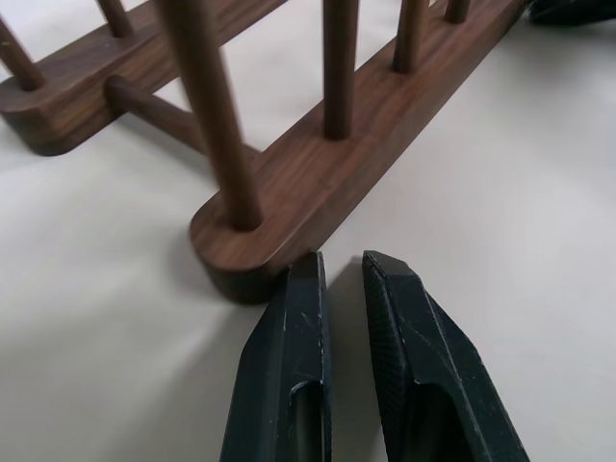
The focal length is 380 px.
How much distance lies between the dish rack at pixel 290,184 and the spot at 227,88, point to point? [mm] About 36mm.
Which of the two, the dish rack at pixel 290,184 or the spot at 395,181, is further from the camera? It's the spot at 395,181.
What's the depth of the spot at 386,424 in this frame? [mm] Depth: 71mm.
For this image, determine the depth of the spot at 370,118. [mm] The camera is 111mm from the spot at 370,118.
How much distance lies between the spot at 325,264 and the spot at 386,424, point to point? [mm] The distance is about 47mm.
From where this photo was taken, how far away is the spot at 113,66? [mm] I'd say 142mm.
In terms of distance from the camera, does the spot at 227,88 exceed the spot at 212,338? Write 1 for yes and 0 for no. 0
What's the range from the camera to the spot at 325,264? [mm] That's 109mm.
